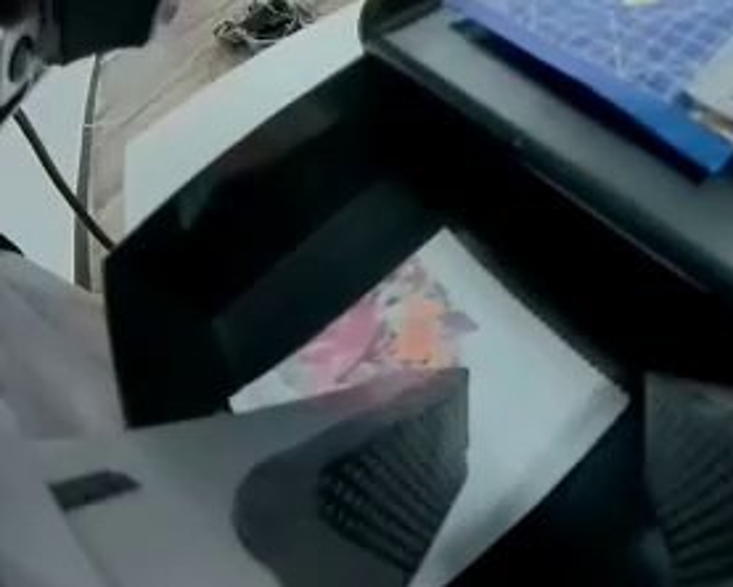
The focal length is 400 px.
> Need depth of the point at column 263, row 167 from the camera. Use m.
0.143 meters
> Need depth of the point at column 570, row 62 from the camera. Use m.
0.071 meters
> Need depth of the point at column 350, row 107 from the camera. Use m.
0.136 meters
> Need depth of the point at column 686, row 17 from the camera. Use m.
0.056 meters
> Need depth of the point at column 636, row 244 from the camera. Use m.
0.062 meters
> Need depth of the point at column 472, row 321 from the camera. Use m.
0.124 meters
